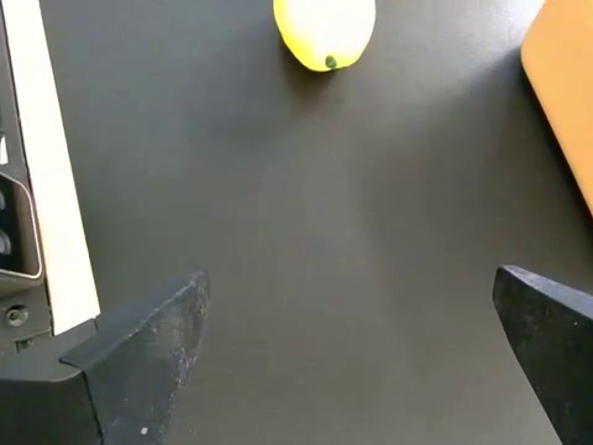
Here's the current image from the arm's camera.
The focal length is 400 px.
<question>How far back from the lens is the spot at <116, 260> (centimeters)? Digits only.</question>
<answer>19.6</answer>
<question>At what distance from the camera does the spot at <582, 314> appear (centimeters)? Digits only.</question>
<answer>7.2</answer>
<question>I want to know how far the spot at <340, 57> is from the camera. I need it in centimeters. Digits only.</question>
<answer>20.2</answer>
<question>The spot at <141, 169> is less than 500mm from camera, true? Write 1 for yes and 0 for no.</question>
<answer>1</answer>
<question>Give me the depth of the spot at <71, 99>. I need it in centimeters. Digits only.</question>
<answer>22.0</answer>
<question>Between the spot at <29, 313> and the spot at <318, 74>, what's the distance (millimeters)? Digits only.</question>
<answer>190</answer>
